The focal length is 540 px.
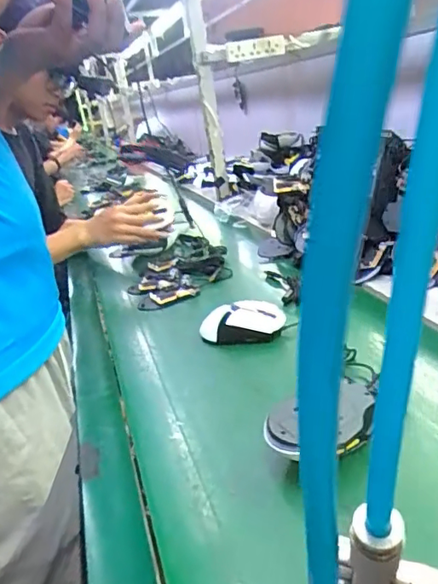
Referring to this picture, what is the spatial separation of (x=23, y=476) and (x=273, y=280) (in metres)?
0.59

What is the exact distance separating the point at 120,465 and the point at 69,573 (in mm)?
169

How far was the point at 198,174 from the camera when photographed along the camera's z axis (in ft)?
8.54

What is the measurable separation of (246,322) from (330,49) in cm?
121.9

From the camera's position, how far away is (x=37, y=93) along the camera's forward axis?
1250 millimetres

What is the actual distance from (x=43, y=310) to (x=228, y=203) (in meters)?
1.17

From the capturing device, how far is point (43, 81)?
1.21m

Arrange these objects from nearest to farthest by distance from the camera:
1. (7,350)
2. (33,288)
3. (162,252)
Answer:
(7,350) → (33,288) → (162,252)

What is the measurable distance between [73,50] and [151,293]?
17.90 inches

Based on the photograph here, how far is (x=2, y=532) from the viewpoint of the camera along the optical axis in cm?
54.2

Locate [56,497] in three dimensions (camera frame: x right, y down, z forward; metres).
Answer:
(-0.178, 0.225, 0.599)

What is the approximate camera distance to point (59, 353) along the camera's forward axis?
0.68 m

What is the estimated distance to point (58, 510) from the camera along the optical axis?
59.3cm

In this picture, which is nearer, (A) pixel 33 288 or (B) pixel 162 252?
(A) pixel 33 288

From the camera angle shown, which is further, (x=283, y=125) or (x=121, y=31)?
(x=283, y=125)

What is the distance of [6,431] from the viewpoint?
0.55m

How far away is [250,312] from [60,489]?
342 mm

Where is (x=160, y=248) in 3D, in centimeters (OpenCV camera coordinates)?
(-14.4, -10.8, 132.4)

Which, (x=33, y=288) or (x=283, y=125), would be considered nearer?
(x=33, y=288)

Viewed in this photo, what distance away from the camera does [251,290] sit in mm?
995

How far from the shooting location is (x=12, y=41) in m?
0.76

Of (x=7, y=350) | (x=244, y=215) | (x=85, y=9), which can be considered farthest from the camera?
(x=244, y=215)

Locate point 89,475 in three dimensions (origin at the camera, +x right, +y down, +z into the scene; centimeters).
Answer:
(-12.9, 18.2, 54.1)
